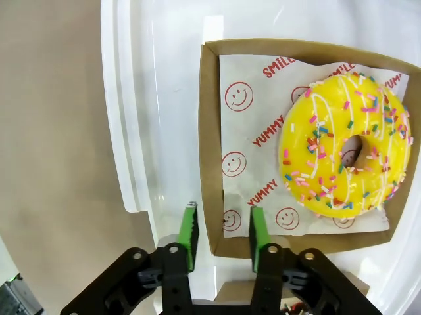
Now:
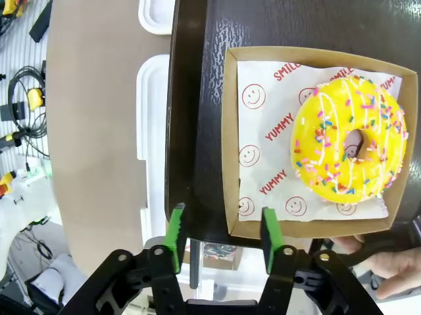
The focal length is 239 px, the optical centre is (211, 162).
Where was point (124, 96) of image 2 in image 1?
[79, 62]
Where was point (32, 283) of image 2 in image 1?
out of view
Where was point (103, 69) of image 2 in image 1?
[37, 18]
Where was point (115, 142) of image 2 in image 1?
[74, 171]
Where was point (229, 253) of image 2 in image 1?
out of view
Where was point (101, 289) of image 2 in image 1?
on the gripper
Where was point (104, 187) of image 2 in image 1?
[76, 255]
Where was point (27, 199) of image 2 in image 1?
out of view
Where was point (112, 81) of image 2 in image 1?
[52, 38]
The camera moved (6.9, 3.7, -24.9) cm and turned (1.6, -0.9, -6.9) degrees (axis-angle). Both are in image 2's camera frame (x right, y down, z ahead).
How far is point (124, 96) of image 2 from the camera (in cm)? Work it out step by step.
In image 1: (79, 62)
Lens distortion: too large to triangulate
Estimated depth ≈ 40.2 cm
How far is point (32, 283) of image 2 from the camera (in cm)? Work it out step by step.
In image 1: out of view, so can't triangulate
Estimated depth ≈ 131.2 cm
